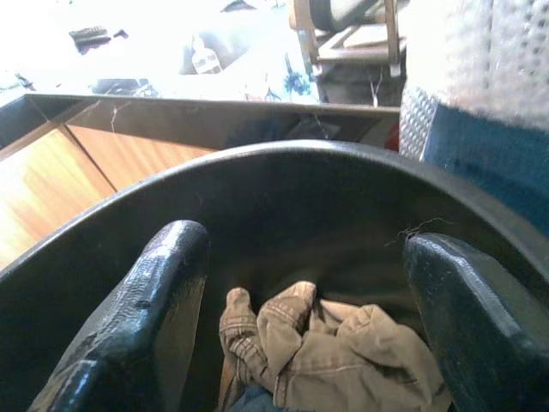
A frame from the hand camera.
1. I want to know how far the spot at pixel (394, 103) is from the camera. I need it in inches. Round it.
14 in, roughly.
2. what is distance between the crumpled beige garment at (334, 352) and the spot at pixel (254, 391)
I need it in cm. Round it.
About 8 cm, straight-line.
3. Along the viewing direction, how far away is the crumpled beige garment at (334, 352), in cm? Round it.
Estimated at 25 cm.
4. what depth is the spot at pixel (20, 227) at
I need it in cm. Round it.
It's roughly 103 cm from the lens.
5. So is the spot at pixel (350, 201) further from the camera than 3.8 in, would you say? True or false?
true
